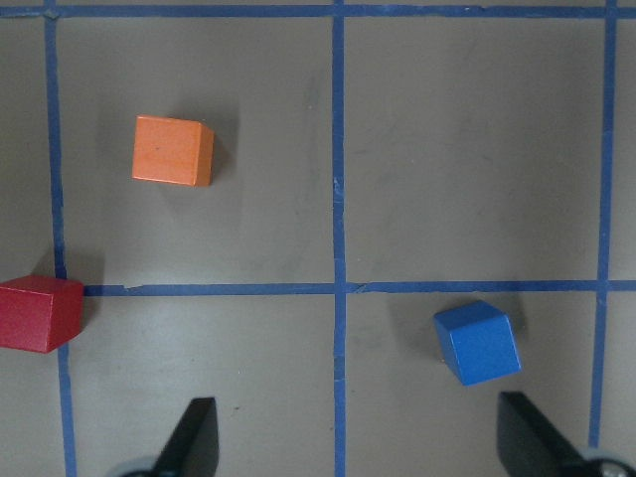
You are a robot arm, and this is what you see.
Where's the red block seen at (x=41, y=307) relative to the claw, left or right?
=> left
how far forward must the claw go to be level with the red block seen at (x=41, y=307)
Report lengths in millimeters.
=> approximately 192 millimeters
